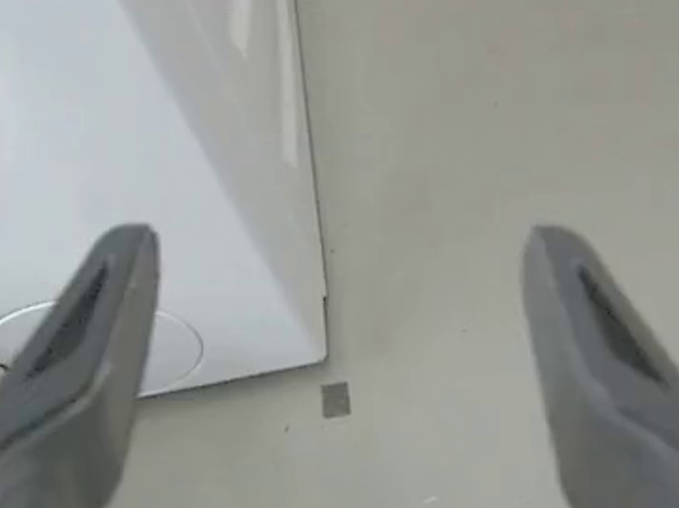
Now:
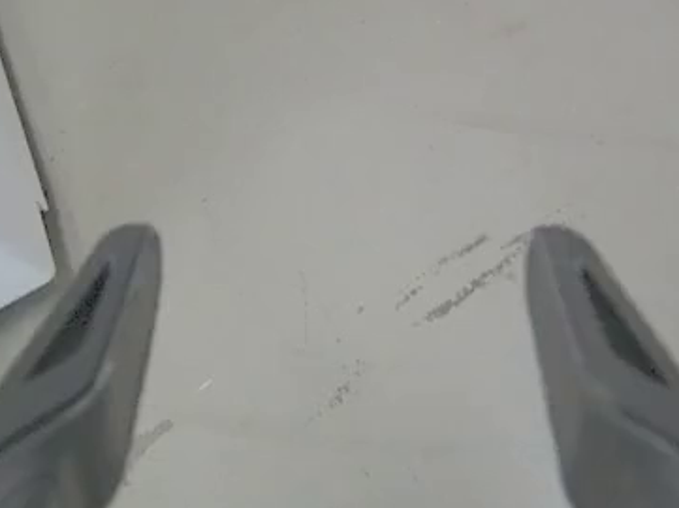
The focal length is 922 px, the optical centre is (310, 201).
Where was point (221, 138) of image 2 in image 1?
[491, 278]
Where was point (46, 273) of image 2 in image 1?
[319, 353]
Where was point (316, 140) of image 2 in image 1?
hidden
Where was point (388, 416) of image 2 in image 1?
out of view
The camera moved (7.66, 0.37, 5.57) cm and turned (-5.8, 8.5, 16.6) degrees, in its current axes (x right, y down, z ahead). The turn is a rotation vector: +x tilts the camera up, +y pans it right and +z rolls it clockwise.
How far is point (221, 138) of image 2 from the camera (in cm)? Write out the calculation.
Same point in image 1: (491, 278)
Lens distortion: small
Corrected for the turn = (491, 278) rotated by (5.8, -8.5, -16.6) degrees = (354, 151)
Parallax in x = 354 - 221 = 133 px
Pixels from centre = 354 - 310 = 44 px
Depth = (focal length * move right - pixels from centre * move ahead) / parallax = (922 * 7.66 - 44 * 5.57) / 133 = (7062.52 - 245.08) / 133 = 6817.44 / 133 = 51.3 cm
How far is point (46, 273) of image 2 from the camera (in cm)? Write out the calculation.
Same point in image 1: (319, 353)
Lens distortion: small
Corrected for the turn = (319, 353) rotated by (5.8, -8.5, -16.6) degrees = (214, 271)
Parallax in x = 214 - 46 = 168 px
Pixels from centre = 214 - 310 = -96 px
Depth = (focal length * move right - pixels from centre * move ahead) / parallax = (922 * 7.66 - (-96) * 5.57) / 168 = (7062.52 - (-534.72)) / 168 = 7597.24 / 168 = 45.2 cm
